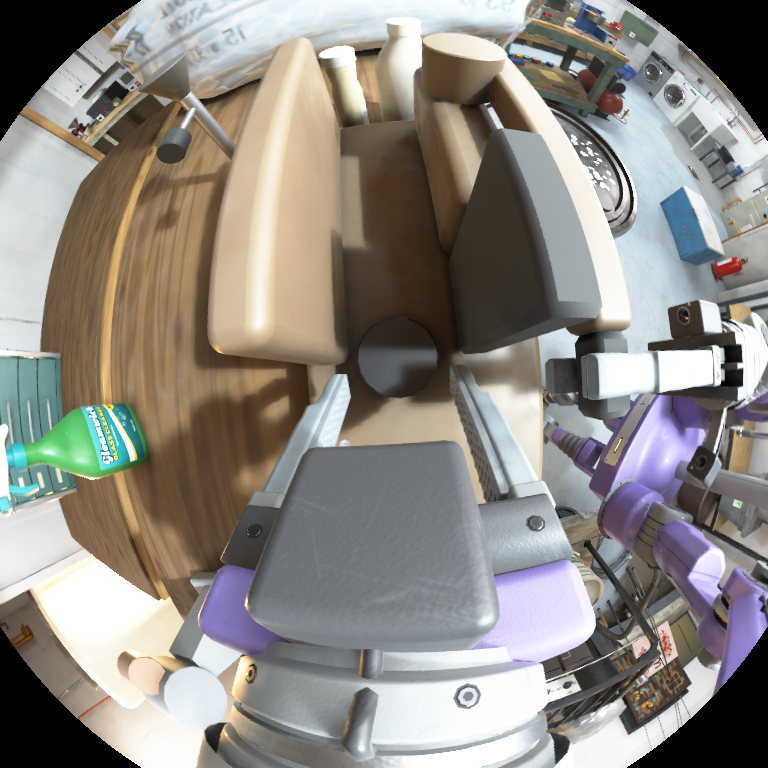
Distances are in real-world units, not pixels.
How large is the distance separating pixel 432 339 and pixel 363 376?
0.053 meters

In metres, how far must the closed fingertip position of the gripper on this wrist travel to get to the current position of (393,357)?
0.022

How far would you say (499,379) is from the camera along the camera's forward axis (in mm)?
206

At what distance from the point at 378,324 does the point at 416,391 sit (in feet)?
0.171

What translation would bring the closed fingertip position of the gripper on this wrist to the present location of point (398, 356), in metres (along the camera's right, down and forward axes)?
(0.000, -0.017, 0.014)

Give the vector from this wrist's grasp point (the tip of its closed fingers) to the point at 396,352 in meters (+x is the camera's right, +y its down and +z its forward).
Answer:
(-0.001, -0.020, 0.014)

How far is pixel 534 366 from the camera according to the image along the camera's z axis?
0.664ft

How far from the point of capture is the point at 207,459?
0.292 meters

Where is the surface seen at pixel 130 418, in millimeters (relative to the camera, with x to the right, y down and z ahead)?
(-387, 53, 288)

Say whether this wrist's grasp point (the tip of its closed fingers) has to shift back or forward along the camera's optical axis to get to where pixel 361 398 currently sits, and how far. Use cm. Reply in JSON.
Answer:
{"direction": "forward", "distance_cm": 4.8}

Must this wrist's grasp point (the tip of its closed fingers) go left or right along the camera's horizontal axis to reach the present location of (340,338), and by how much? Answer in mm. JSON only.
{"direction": "left", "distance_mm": 39}

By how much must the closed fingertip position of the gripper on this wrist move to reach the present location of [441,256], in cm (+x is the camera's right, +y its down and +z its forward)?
(3.9, -10.4, 3.9)

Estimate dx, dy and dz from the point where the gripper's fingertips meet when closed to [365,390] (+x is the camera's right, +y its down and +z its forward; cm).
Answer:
(-2.4, 0.7, 4.7)

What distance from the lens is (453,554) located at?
28mm

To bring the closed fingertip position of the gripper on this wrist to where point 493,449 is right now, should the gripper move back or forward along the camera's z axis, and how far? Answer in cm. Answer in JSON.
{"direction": "back", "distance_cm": 7.8}

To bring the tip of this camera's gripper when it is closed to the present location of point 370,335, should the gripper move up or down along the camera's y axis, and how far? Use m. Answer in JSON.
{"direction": "up", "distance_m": 0.032}

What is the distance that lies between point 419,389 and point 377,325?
2.04 inches

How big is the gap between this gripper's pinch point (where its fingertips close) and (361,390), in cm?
5.5

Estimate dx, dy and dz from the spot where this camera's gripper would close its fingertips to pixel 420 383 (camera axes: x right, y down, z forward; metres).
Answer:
(0.015, 0.001, 0.013)

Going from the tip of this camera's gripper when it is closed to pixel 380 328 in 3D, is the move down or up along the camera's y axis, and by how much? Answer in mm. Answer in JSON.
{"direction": "up", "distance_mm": 36}
